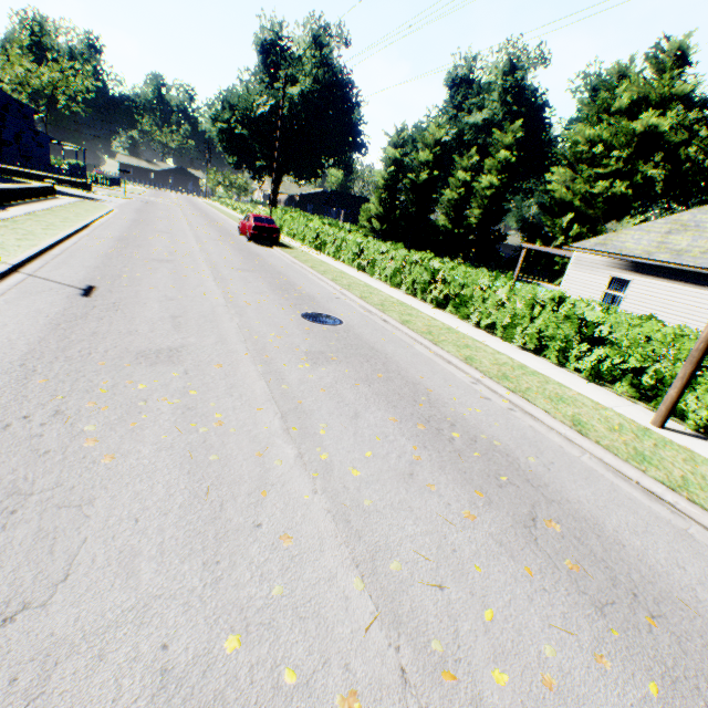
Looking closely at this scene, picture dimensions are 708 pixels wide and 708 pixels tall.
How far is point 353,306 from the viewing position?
11.3 meters

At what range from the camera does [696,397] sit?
294 inches

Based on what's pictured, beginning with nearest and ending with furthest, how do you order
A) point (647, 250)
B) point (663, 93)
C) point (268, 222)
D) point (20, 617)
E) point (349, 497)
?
point (20, 617)
point (349, 497)
point (647, 250)
point (268, 222)
point (663, 93)

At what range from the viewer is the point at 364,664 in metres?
2.23

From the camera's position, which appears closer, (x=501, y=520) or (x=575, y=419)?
(x=501, y=520)

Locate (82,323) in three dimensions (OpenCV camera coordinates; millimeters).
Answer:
(-4693, -526, 6117)

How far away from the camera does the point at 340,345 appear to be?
7.64 metres

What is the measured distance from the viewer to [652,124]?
3438 centimetres

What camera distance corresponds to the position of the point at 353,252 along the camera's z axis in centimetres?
1903

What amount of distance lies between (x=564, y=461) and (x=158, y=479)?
5115 mm

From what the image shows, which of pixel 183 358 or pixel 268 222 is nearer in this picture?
pixel 183 358

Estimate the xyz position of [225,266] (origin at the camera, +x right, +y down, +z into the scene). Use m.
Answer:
(-4.85, -3.31, 13.31)

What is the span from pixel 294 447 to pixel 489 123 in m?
53.5

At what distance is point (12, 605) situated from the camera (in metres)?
2.15

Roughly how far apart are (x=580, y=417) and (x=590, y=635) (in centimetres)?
437

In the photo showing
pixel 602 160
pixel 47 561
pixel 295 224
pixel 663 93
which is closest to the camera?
pixel 47 561

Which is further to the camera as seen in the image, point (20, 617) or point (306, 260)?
point (306, 260)

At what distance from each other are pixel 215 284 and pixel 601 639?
1061cm

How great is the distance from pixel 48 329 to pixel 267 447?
4.51 metres

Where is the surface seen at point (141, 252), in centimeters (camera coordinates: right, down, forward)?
(-758, -360, 1260)

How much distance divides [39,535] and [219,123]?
5759cm

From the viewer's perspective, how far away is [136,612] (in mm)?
2248

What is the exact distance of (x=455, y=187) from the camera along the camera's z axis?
136 ft
